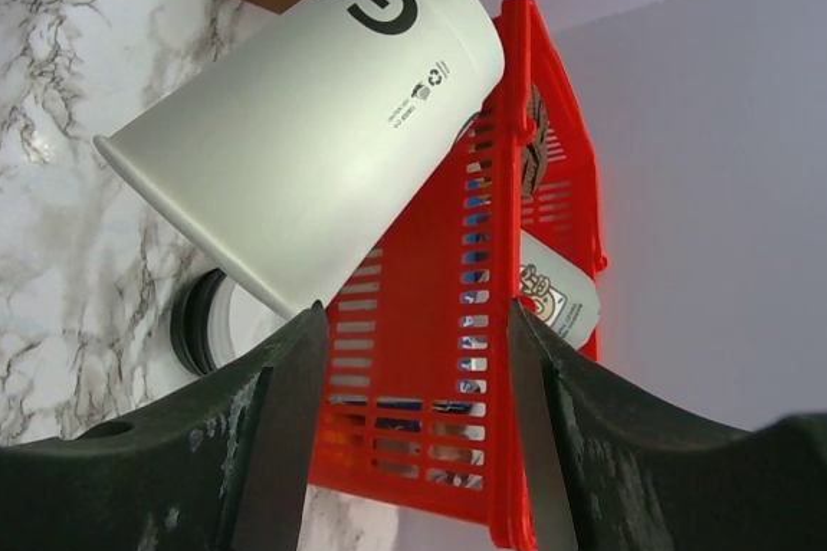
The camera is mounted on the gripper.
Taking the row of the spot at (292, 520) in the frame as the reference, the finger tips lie above it.
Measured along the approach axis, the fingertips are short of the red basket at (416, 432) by 7.9 cm.
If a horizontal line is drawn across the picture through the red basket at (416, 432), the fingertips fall above it.
